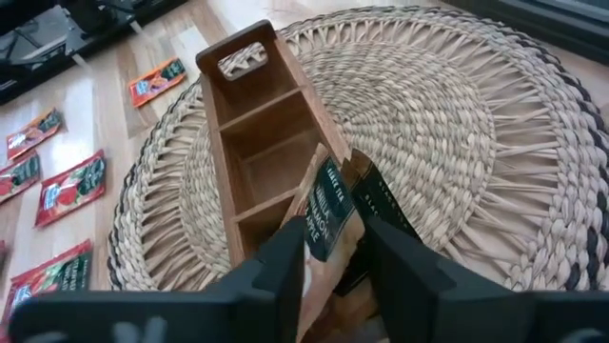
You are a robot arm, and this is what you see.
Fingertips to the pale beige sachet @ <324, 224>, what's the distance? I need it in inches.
0.3 in.
